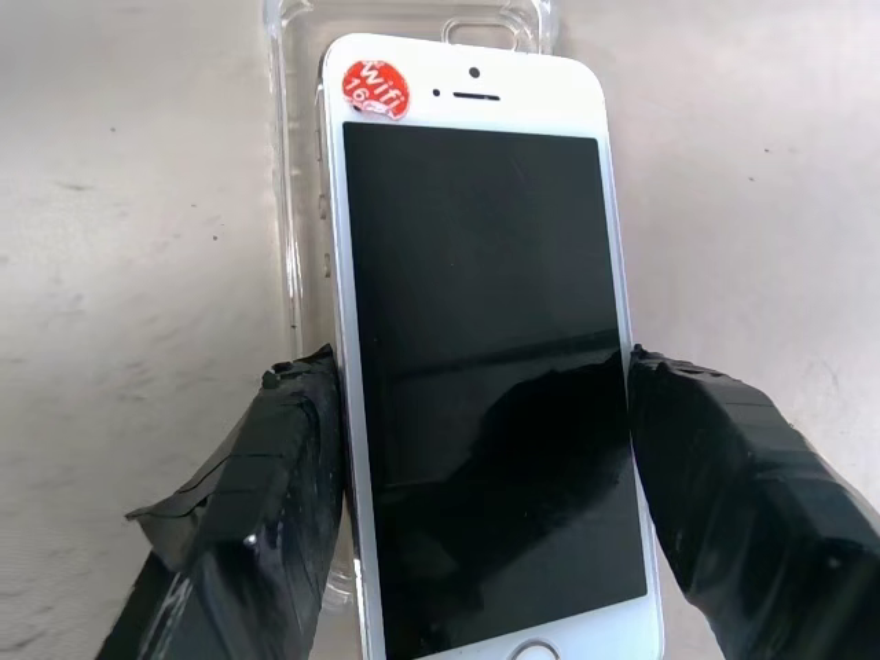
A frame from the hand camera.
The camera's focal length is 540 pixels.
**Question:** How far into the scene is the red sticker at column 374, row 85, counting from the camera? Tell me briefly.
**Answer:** The red sticker at column 374, row 85 appears at a camera distance of 9 cm.

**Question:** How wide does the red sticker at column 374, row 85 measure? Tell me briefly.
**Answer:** The width across the red sticker at column 374, row 85 works out to 1 cm.

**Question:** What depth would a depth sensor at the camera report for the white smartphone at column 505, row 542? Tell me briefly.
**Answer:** The white smartphone at column 505, row 542 lies at roughly 9 cm from the camera.

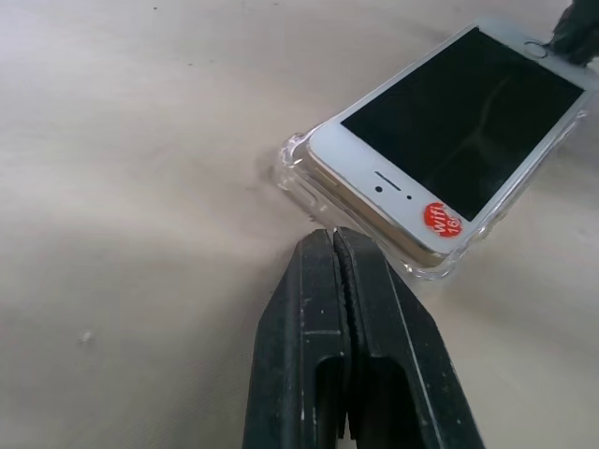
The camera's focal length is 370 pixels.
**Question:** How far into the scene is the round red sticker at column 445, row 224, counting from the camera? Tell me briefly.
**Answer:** The round red sticker at column 445, row 224 appears at a camera distance of 10 cm.

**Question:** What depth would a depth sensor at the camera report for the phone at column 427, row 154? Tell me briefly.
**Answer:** The phone at column 427, row 154 lies at roughly 12 cm from the camera.

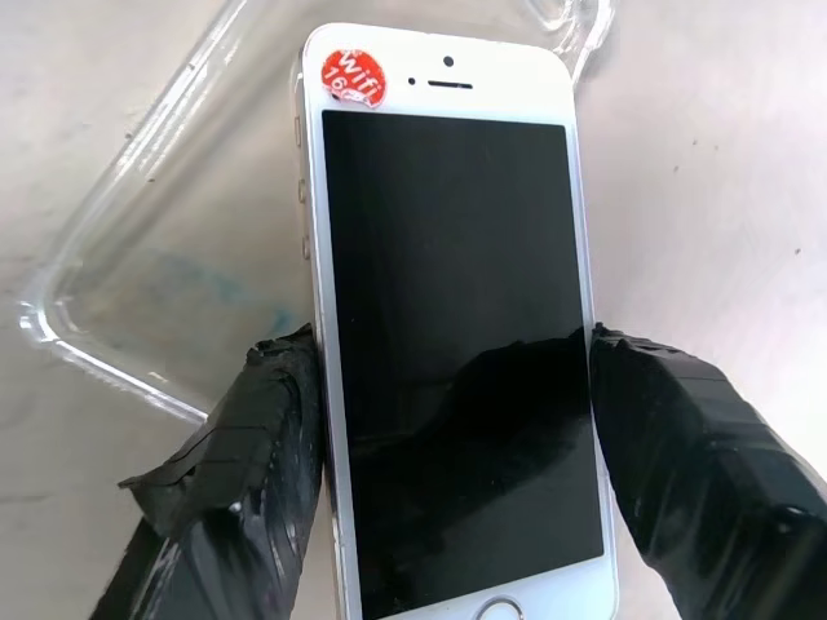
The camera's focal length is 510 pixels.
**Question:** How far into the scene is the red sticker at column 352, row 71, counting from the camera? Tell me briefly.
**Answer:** The red sticker at column 352, row 71 appears at a camera distance of 9 cm.

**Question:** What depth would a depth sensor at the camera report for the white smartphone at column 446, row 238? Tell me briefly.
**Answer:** The white smartphone at column 446, row 238 lies at roughly 9 cm from the camera.

